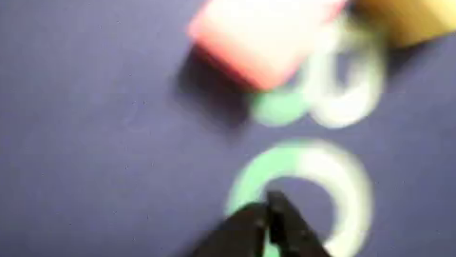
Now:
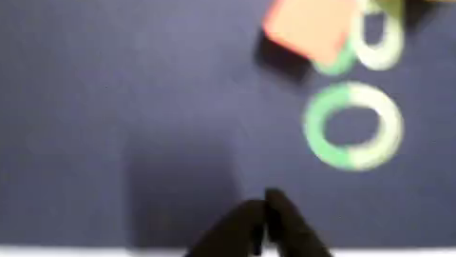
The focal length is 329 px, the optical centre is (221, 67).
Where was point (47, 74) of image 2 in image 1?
out of view
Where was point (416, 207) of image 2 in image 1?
out of view
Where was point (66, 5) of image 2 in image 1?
out of view
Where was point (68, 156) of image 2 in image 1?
out of view
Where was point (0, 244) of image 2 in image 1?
out of view
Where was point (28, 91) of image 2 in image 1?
out of view
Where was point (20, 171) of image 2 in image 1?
out of view
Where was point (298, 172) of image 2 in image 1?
out of view
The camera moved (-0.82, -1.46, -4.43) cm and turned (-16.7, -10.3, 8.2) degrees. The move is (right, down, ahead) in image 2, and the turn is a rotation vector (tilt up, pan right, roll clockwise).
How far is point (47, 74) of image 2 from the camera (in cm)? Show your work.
Same point in image 1: out of view, so can't triangulate
Estimated depth ≈ 12.9 cm
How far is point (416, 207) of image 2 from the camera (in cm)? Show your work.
Same point in image 1: out of view, so can't triangulate
Estimated depth ≈ 13.3 cm
